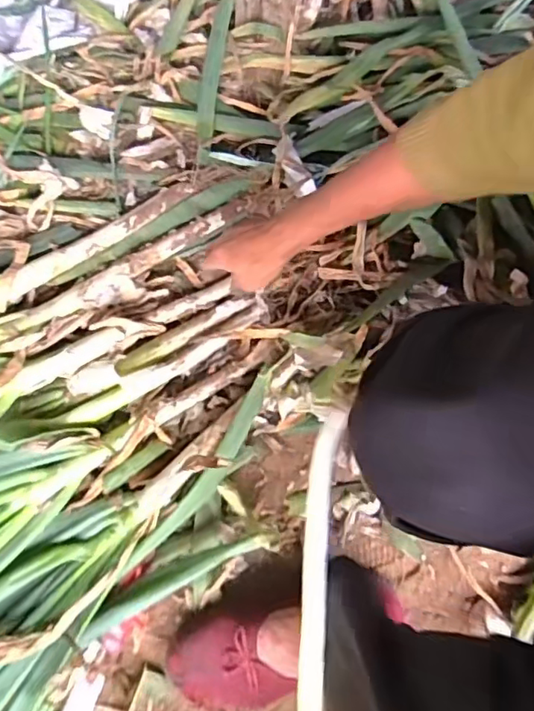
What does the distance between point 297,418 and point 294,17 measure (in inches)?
21.30

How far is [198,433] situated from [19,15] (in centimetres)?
68.8

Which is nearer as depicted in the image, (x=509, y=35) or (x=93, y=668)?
(x=93, y=668)

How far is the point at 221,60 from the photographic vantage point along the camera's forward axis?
0.72m

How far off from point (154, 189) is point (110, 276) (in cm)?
14.1

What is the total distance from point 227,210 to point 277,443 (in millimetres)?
301

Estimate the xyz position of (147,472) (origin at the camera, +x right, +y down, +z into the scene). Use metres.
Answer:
(-0.144, 0.126, 0.651)

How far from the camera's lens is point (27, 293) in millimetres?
690

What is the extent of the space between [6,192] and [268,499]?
523mm

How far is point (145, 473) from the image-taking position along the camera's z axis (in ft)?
2.13

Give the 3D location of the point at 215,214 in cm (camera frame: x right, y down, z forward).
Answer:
(-7.4, -19.4, 71.5)

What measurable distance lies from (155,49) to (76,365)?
46.7 centimetres

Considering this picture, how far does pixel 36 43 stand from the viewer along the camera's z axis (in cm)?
70.8

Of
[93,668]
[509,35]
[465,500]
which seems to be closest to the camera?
[465,500]

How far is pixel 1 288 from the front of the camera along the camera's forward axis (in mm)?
669

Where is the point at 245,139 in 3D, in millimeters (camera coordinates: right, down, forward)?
(-35, -310, 746)

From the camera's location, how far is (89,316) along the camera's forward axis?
2.237 feet

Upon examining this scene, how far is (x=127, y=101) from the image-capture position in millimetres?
735

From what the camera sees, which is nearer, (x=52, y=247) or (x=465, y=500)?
(x=465, y=500)

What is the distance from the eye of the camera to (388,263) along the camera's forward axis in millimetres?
694

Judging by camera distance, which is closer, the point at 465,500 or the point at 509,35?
the point at 465,500

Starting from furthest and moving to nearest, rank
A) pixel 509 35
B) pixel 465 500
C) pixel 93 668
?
pixel 509 35, pixel 93 668, pixel 465 500

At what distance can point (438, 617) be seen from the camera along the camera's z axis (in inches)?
26.87
